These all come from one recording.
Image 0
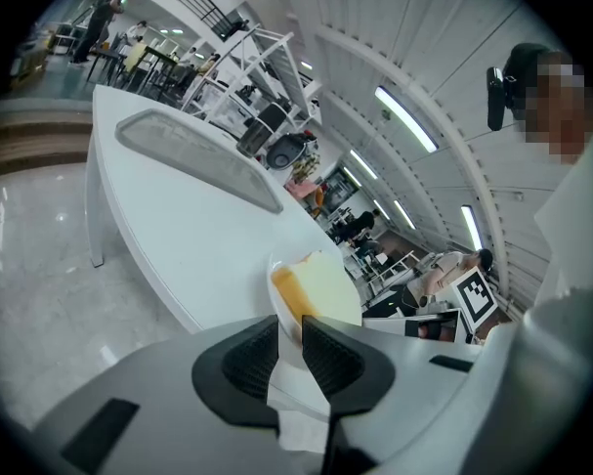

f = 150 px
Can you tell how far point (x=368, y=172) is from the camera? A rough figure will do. around 403 cm
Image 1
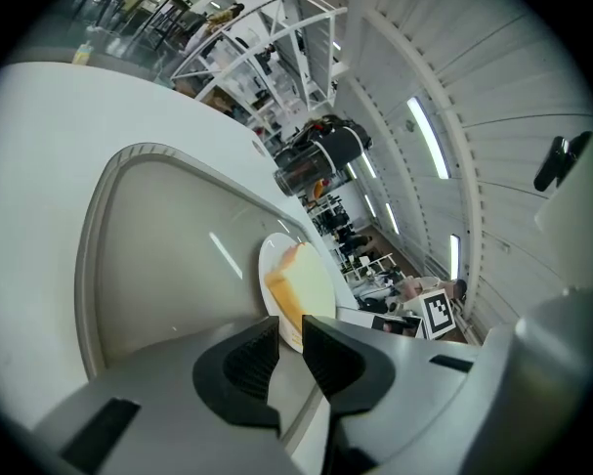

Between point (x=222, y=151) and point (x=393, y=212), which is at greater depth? point (x=393, y=212)
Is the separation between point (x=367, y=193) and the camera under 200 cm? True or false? false
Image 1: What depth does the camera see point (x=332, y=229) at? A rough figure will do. around 444 cm
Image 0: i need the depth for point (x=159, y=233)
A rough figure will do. around 10 cm
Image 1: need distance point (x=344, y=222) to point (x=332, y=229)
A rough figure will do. around 41 cm
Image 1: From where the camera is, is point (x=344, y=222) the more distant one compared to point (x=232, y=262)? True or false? true
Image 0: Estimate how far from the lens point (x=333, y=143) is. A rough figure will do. around 417 cm
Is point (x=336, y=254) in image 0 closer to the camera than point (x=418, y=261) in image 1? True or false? true
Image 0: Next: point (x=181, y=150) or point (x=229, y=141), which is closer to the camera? point (x=181, y=150)
